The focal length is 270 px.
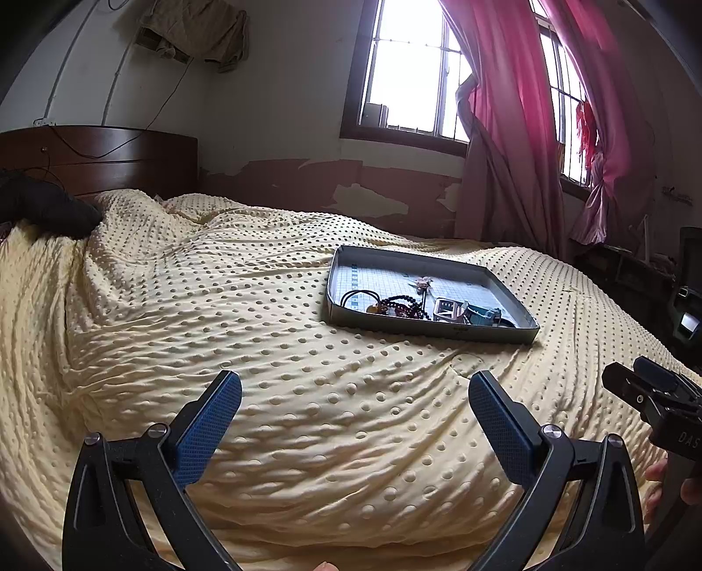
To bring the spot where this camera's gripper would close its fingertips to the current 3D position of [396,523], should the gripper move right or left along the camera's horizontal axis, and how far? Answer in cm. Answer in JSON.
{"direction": "right", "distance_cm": 3.2}

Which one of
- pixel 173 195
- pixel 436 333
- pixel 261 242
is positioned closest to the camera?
pixel 436 333

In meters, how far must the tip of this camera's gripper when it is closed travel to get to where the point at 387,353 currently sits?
0.173

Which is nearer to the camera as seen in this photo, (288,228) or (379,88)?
(288,228)

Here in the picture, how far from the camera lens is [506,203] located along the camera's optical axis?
1.113 meters

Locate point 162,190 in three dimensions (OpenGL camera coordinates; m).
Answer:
(-0.942, 0.523, -1.015)

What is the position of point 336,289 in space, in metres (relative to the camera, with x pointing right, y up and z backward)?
(-0.027, 0.012, -0.446)

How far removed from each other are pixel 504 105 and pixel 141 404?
1.583 m

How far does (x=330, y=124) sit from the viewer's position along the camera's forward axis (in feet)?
3.795

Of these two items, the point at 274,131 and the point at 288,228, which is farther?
the point at 274,131

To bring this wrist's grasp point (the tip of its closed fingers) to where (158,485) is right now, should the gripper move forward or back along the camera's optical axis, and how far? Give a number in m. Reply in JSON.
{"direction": "back", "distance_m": 0.090}

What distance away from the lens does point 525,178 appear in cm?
100.8

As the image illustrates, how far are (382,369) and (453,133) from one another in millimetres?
1379

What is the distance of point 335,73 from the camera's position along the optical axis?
1.045 m

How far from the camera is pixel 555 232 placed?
101.4 centimetres

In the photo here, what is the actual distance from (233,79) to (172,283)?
5.010ft

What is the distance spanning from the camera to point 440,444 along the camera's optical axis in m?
0.201

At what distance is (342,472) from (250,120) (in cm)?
158.7

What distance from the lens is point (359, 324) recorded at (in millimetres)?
347

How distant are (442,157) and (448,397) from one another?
4.026 ft

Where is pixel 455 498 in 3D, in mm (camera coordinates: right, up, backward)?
(79, -155, -152)

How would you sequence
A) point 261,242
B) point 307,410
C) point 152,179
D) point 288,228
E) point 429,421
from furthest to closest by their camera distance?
point 152,179 → point 288,228 → point 261,242 → point 429,421 → point 307,410

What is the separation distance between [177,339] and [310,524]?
22.0 cm

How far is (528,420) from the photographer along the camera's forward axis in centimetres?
6.8

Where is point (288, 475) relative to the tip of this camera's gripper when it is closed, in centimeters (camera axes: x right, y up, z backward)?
(-4.7, -9.7, -3.4)

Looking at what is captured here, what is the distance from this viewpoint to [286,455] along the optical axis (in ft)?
0.573

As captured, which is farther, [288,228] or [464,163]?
[464,163]
